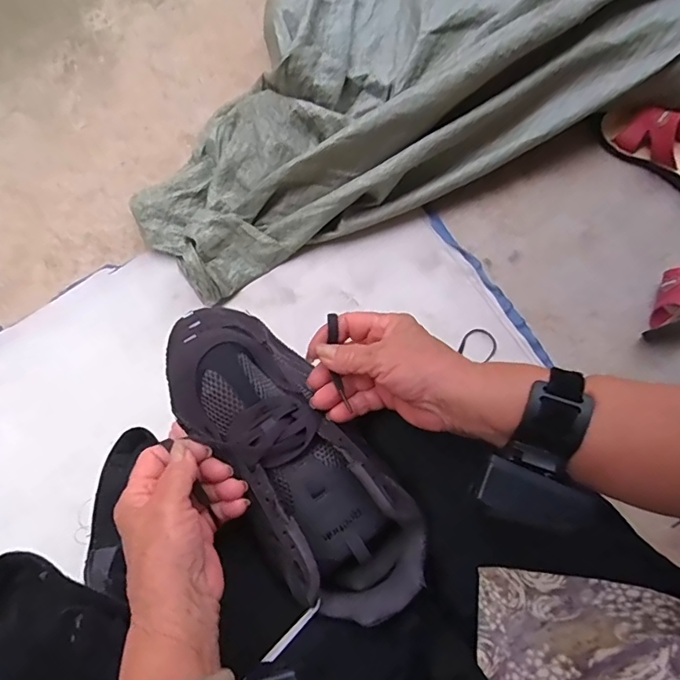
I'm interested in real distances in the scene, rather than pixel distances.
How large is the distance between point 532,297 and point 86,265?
81.7 centimetres

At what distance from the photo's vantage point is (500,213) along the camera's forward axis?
928 mm

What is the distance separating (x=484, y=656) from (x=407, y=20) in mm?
938

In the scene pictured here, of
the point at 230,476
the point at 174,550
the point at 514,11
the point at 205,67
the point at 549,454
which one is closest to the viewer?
the point at 174,550

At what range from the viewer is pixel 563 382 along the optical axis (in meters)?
0.298

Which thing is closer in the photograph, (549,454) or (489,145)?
(549,454)

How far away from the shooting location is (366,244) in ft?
2.977

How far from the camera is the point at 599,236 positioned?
36.97 inches

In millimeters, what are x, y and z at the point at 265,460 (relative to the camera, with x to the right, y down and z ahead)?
(-53, 87, 337)

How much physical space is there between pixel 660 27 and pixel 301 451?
0.969m

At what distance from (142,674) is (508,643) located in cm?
22.5

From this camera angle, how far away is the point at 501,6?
894mm

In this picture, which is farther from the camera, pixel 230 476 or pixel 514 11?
pixel 514 11

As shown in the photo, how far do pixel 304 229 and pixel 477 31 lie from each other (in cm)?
43.7

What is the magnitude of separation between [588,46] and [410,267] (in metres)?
0.446

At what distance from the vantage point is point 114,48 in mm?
1060

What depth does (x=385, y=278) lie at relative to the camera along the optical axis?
87.9cm

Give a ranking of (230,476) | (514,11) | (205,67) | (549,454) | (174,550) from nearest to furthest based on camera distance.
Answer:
(174,550), (549,454), (230,476), (514,11), (205,67)

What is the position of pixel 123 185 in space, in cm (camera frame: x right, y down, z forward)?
(-41.5, -28.9, 94.6)

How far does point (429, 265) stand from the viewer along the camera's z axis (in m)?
0.899

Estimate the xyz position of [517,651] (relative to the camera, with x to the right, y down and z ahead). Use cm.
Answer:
(11.3, 20.0, 29.6)

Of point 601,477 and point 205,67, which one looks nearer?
point 601,477

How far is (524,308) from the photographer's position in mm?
884
